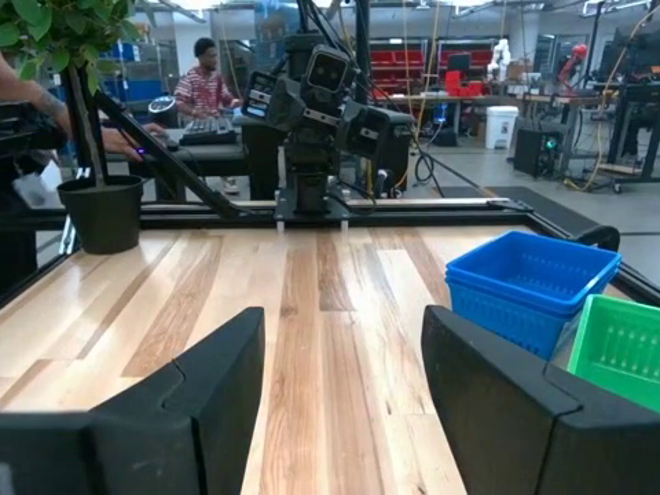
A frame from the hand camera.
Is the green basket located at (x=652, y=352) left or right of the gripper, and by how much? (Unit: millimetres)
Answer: right: 290
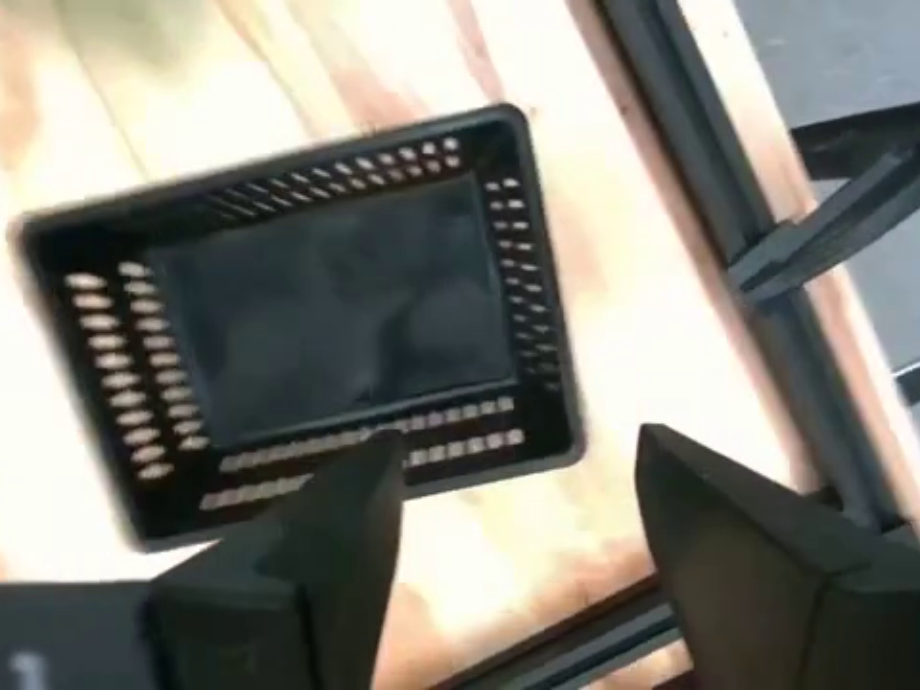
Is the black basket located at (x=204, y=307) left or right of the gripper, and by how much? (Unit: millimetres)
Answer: left: 112
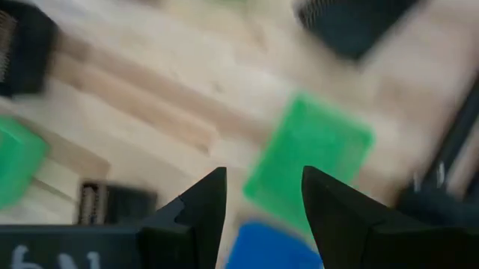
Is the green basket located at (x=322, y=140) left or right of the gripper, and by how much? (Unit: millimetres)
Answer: right: 110
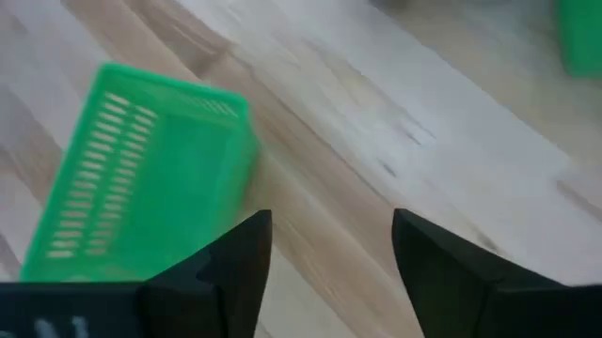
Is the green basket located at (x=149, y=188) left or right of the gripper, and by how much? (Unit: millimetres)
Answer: left: 135
